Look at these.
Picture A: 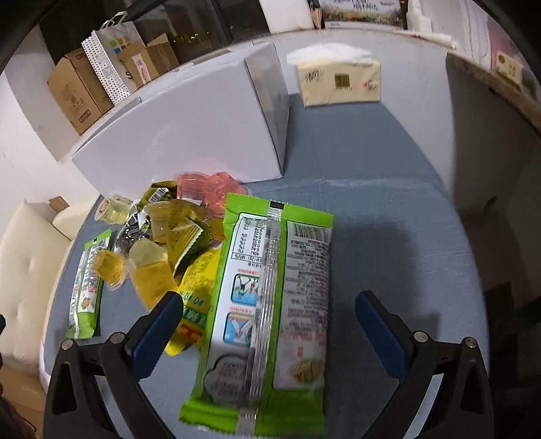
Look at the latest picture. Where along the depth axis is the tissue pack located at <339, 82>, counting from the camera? approx. 9.3 inches
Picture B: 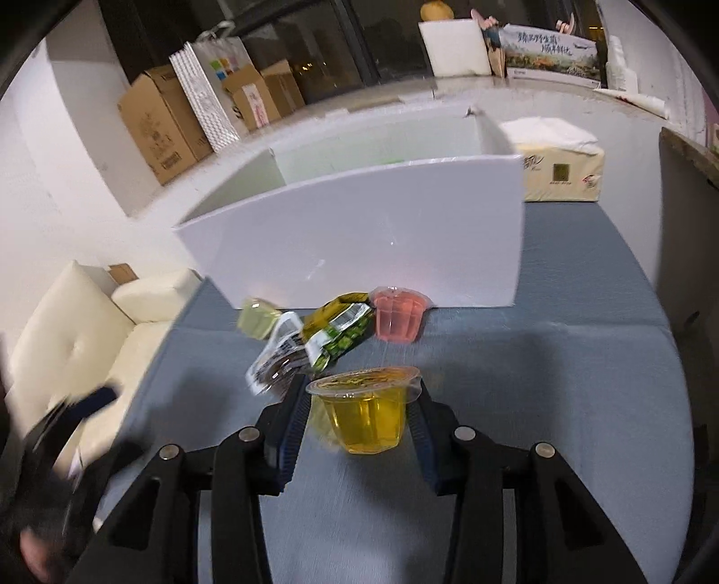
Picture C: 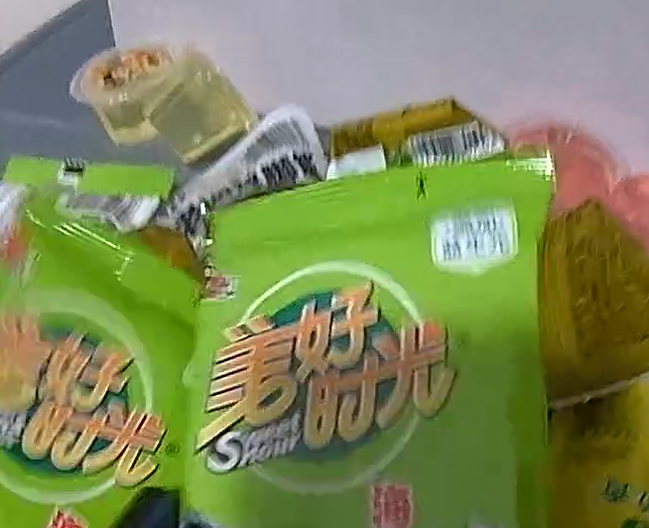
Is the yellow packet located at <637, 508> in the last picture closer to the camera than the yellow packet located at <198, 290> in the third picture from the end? yes
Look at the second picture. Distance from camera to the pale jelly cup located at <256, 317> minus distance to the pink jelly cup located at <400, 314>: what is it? approx. 2.3 inches
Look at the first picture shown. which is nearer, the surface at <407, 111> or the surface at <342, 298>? the surface at <342, 298>
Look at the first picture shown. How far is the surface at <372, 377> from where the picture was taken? approx. 3.5 inches
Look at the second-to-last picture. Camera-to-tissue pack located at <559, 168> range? approx. 8.6 inches
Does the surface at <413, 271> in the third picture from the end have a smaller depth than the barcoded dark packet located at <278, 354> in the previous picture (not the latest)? yes
